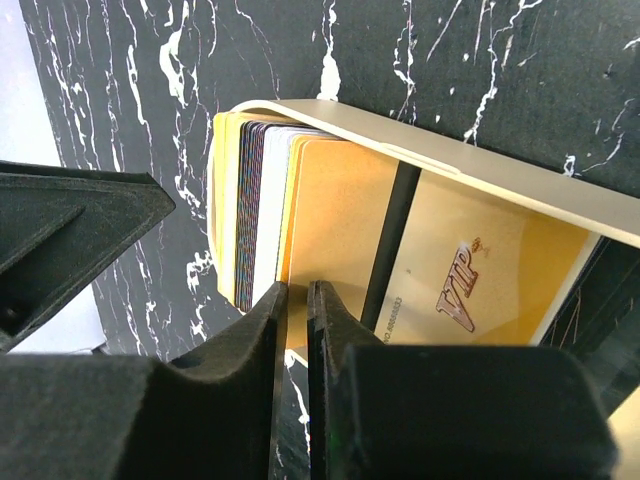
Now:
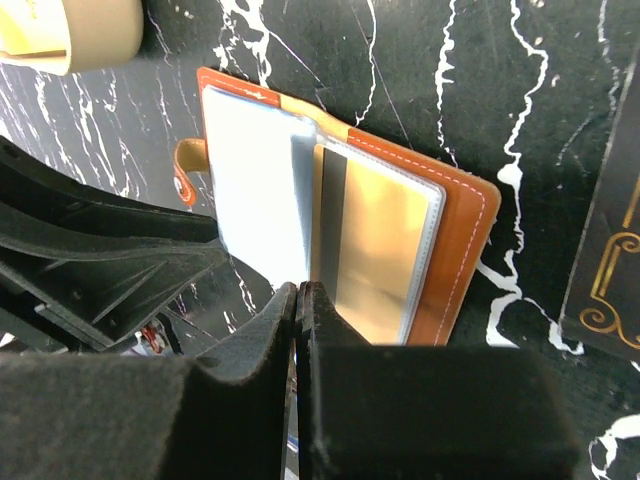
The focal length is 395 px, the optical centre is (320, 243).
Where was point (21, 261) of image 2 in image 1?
out of view
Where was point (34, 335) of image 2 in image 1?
out of view
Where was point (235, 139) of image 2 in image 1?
out of view
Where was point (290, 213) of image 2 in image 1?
out of view
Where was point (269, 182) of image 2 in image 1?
out of view
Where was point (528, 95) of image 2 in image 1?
out of view
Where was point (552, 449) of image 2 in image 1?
on the gripper
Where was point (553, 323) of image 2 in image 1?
out of view
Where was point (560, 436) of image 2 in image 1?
on the gripper
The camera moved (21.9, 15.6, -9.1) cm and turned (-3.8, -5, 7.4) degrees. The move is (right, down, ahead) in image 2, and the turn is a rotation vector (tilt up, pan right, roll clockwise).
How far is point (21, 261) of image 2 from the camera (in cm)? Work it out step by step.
Same point in image 1: out of view, so can't triangulate
Depth ≈ 16.8 cm
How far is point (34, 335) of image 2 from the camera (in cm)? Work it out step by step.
Same point in image 1: out of view, so can't triangulate
Depth ≈ 18.7 cm
